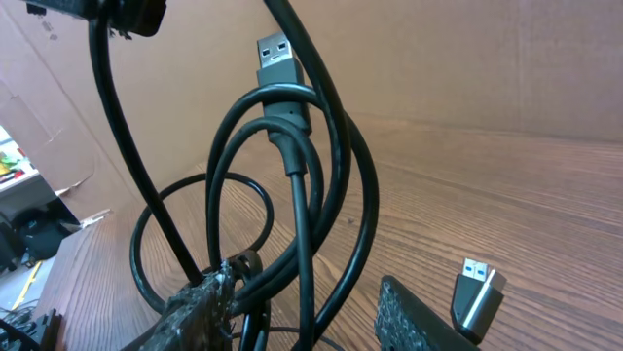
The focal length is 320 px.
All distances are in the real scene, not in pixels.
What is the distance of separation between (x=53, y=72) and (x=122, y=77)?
146 millimetres

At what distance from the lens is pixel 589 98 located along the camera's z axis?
0.41 metres

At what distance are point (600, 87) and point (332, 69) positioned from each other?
23.84 inches

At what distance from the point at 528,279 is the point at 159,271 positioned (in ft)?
1.71

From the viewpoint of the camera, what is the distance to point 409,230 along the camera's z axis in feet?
1.33

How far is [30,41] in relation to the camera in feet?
2.40

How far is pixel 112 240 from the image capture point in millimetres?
719

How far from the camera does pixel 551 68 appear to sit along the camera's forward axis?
432mm

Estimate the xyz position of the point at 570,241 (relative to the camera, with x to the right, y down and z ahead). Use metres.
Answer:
(0.260, 0.066, 0.311)

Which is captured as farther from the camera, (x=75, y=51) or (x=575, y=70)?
(x=75, y=51)

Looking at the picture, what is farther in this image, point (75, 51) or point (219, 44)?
point (219, 44)

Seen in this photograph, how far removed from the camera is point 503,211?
0.38 metres

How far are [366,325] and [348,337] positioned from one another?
22 millimetres

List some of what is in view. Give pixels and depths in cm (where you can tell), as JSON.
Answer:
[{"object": "flat USB plug", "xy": [273, 54]}, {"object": "table", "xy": [505, 195], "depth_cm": 39.7}, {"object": "cables", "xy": [293, 175]}]

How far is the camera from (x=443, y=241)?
369 mm

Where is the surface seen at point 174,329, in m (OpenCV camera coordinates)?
(-0.026, 0.030, 0.061)

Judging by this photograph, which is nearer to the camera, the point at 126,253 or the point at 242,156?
the point at 126,253

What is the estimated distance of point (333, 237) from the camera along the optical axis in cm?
44.6
